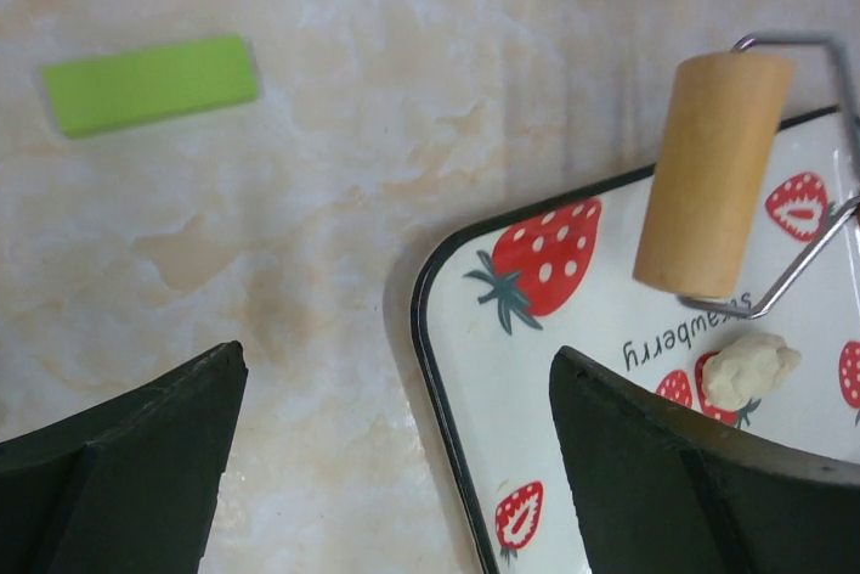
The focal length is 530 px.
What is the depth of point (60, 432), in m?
0.085
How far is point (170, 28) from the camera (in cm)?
21.5
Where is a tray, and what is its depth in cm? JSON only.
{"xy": [494, 322], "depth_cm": 27.0}
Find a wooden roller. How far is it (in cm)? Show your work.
Pixel: (731, 85)
Opposite edges: (675, 293), (740, 53)
Size in the image = √((740 - 675)² + (293 - 53)²) = 249 px
Actual size ≈ 9.3 cm
Distance = focal length × actual size / size in the image = 530 × 9.3 / 249 = 19.8 cm
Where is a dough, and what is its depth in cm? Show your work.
Pixel: (752, 365)
Opposite edges: (706, 396), (785, 345)
Size in the image = √((785 - 706)² + (396 - 345)²) = 94 px
Actual size ≈ 5.5 cm
Distance = focal length × actual size / size in the image = 530 × 5.5 / 94 = 31.0 cm
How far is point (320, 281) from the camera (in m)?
0.241
